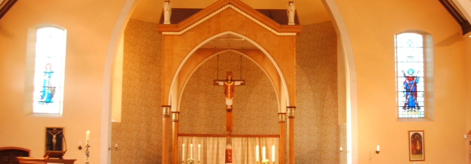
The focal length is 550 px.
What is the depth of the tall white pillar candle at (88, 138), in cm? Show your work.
Endpoints: (88, 130), (86, 144)
True span ≈ 30.4 cm
Apparent span = sqrt((88 - 86)^2 + (144 - 130)^2) = 14 px
Distance from the camera = focal length * true span / apparent span = 550 * 30.4 / 14 = 1194.3 cm
